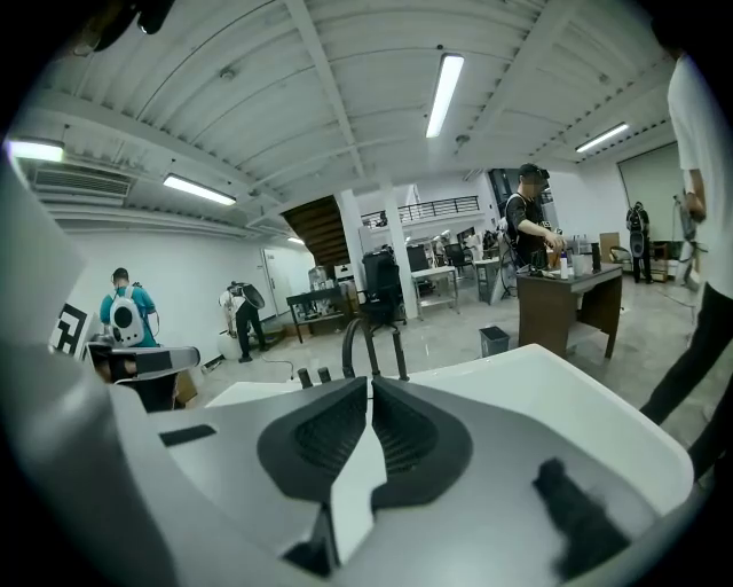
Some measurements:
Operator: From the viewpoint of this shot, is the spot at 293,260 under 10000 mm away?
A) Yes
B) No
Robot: A)
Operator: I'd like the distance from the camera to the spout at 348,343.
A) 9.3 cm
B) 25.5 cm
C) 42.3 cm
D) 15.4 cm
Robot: C)
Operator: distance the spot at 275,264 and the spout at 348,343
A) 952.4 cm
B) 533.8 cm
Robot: B)
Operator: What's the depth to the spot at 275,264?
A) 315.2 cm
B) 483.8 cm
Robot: B)
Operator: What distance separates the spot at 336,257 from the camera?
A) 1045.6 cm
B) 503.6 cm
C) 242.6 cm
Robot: B)
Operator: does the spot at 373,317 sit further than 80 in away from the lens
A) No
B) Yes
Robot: B)
